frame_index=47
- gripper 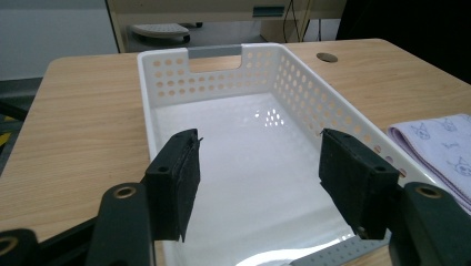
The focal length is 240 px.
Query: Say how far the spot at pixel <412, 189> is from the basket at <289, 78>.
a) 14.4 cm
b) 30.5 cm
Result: b
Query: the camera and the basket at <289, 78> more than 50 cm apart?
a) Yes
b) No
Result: b
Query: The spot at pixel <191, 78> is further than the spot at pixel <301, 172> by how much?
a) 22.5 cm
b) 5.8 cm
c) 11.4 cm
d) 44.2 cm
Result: b
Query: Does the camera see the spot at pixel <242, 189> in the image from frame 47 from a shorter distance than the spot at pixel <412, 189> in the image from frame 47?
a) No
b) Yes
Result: a
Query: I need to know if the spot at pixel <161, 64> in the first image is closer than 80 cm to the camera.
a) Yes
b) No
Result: a
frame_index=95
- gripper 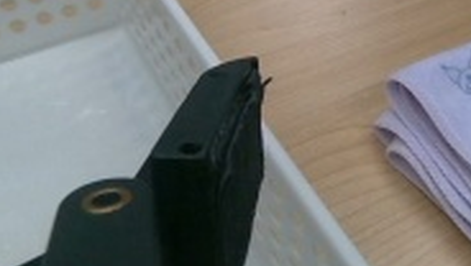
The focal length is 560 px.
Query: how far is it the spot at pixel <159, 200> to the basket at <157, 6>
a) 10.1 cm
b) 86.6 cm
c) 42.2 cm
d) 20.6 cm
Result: d
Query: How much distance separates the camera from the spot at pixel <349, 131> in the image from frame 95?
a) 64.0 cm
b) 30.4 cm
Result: b
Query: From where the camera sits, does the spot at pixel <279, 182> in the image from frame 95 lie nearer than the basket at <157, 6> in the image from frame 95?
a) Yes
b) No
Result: a
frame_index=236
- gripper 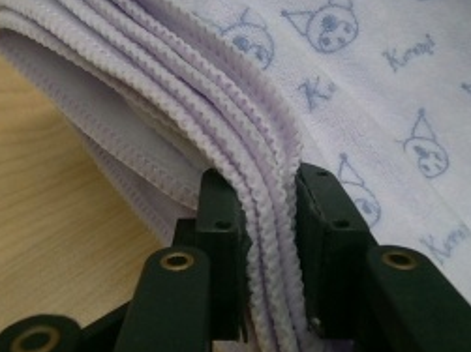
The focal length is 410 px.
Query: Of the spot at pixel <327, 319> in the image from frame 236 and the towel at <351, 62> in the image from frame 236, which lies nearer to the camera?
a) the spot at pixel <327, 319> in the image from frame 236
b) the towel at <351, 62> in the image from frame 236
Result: a
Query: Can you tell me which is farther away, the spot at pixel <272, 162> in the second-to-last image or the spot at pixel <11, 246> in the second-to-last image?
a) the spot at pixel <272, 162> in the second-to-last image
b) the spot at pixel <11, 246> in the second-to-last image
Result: b
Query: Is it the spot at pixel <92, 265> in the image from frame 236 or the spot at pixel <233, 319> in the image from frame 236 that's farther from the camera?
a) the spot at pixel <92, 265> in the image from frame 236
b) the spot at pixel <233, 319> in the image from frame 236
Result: a
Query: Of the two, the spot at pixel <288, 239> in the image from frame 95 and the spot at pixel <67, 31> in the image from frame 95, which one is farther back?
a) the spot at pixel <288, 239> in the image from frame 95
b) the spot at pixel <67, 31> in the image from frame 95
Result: b
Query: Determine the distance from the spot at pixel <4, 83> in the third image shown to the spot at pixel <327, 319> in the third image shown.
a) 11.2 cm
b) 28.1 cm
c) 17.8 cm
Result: c
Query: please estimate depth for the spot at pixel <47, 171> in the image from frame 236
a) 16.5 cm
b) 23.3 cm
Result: a
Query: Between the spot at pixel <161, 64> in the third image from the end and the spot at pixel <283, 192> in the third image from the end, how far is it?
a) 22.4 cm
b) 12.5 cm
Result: a
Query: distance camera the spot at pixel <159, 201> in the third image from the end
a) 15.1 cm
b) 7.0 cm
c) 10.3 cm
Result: b
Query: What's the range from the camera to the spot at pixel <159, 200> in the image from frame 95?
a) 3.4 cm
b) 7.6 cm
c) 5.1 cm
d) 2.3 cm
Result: b
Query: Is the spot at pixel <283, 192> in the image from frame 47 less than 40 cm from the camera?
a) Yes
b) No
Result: a
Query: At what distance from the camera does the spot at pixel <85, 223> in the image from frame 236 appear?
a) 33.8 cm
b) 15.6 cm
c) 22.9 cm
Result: b
